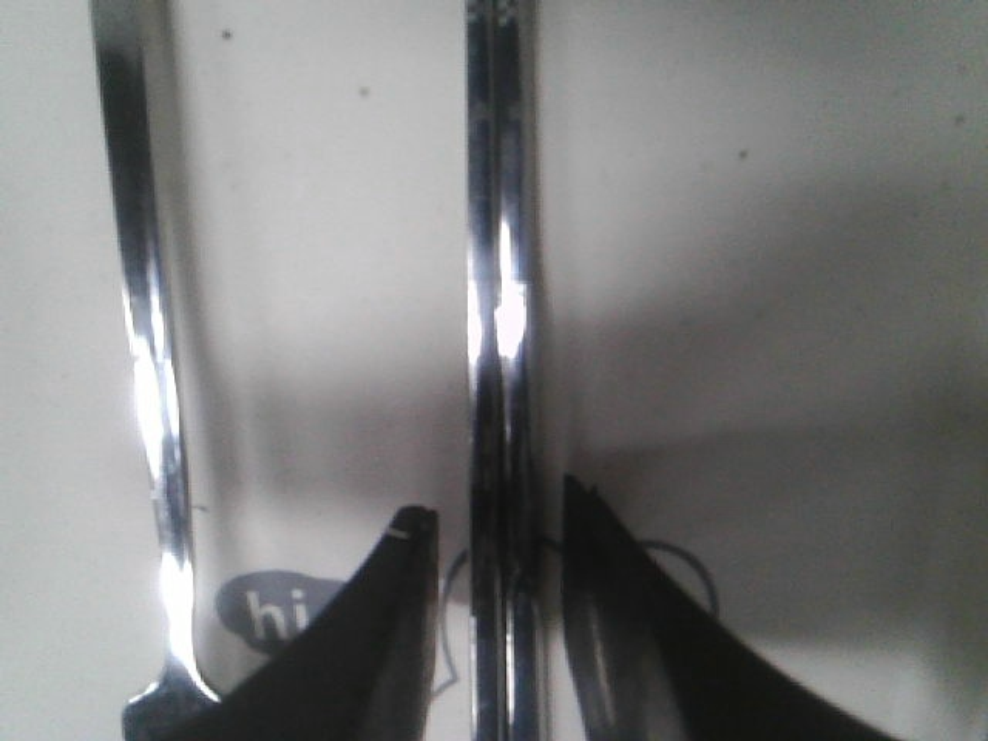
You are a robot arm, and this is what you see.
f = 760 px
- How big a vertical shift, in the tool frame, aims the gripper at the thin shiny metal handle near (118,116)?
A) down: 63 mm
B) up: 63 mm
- B
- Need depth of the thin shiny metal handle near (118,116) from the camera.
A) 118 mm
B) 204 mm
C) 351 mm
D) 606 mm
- A
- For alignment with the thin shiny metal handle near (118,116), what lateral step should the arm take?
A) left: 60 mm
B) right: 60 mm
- A
